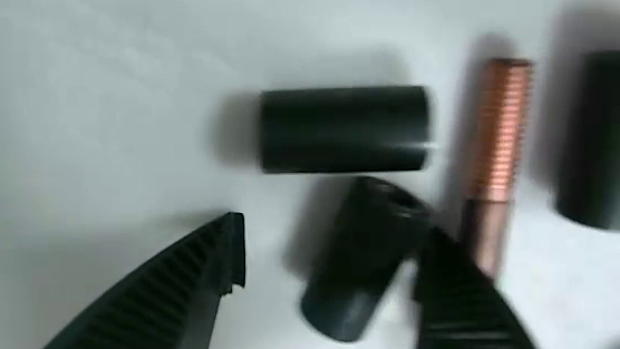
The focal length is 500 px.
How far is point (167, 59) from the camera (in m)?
0.106
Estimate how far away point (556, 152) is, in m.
0.106
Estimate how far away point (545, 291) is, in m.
0.116
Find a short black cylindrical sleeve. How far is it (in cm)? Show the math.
Pixel: (362, 265)
Endpoints: (322, 333), (403, 190)
Size in the image = √((403 − 322)² + (333 − 190)²) = 164 px
Real size ≈ 3.6 cm
Distance from the camera = focal length × real size ÷ size in the image = 500 × 3.6 ÷ 164 = 11.0 cm
